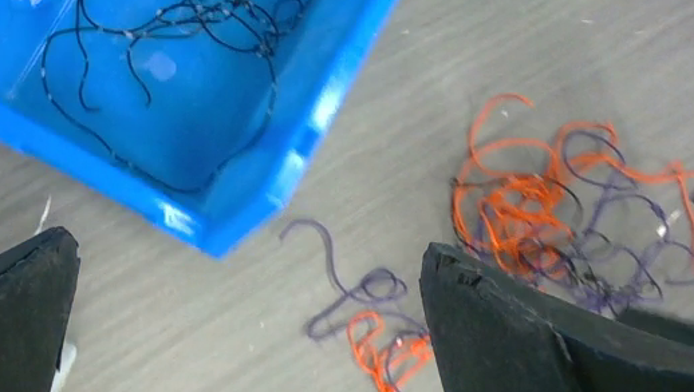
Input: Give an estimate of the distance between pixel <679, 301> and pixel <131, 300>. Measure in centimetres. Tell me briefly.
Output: The estimated distance from pixel <131, 300> to pixel <679, 301> is 41.1 cm.
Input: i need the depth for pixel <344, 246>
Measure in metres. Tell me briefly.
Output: From where the picture was taken, pixel <344, 246> is about 0.380 m away.
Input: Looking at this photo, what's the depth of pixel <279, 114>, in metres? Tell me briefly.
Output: Seen from the camera, pixel <279, 114> lies at a depth of 0.292 m.
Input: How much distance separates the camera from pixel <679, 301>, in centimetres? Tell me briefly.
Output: Measured from the camera, pixel <679, 301> is 48.7 cm away.
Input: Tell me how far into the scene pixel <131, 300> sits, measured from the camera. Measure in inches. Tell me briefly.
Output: Seen from the camera, pixel <131, 300> lies at a depth of 13.0 in.
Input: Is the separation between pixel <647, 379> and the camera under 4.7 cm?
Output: no
